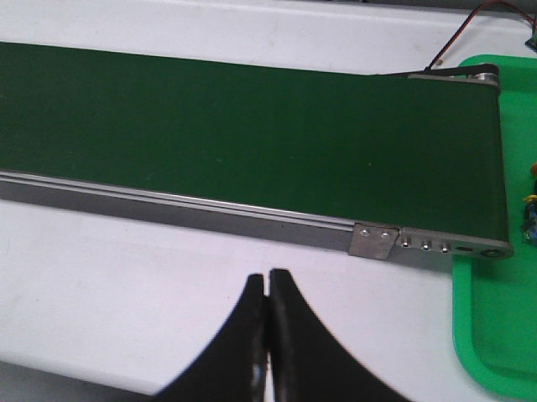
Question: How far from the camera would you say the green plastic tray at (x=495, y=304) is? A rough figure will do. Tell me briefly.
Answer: Along the camera's viewing axis, the green plastic tray at (x=495, y=304) is 34 cm out.

